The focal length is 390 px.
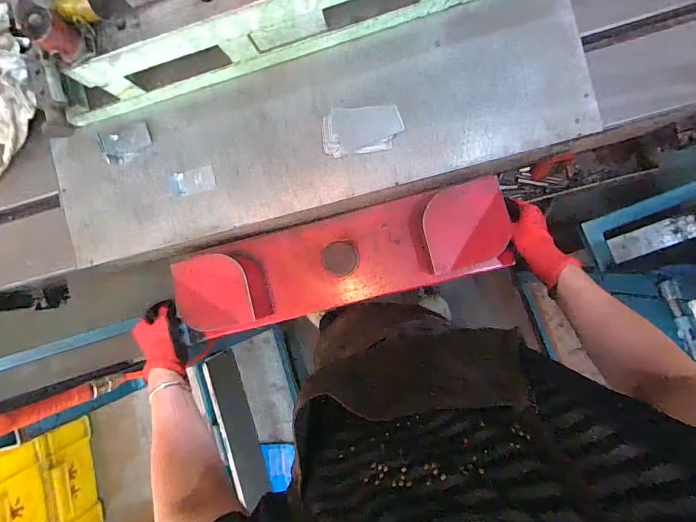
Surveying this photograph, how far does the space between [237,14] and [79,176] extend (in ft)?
1.206

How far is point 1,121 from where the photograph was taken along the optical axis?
0.621 metres

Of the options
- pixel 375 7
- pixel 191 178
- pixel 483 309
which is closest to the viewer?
pixel 375 7

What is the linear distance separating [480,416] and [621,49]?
65.5cm

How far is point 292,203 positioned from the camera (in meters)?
0.588

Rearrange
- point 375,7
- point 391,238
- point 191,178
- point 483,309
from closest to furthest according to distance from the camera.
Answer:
point 375,7 → point 191,178 → point 391,238 → point 483,309

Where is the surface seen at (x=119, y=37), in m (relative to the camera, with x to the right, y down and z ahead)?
(-0.282, -0.276, 0.486)

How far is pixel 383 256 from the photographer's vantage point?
674 millimetres

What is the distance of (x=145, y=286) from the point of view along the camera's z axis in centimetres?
115.1

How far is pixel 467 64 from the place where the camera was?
557mm

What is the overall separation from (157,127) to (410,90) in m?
0.394

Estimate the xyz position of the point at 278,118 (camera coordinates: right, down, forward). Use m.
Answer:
(-0.103, -0.211, 0.582)

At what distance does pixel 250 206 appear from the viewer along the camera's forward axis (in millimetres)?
603

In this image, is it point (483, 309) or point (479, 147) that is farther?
point (483, 309)

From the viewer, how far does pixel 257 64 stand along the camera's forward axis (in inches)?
22.55

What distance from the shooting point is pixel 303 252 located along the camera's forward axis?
688mm

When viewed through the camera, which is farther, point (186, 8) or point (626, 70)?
point (626, 70)

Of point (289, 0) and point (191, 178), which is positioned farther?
point (191, 178)

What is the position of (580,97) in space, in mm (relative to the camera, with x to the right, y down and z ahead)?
(314, -221, 532)

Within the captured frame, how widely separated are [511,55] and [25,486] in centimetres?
109.5

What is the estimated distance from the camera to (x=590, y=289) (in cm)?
48.2

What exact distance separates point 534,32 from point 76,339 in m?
1.133

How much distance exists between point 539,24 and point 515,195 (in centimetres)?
33.0
